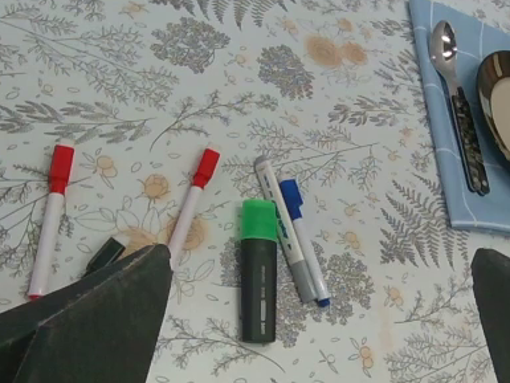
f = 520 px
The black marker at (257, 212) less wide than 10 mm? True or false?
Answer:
false
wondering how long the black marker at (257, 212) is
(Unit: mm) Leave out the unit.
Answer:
103
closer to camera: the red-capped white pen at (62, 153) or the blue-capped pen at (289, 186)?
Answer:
red-capped white pen
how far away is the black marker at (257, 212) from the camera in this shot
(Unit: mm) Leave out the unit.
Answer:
388
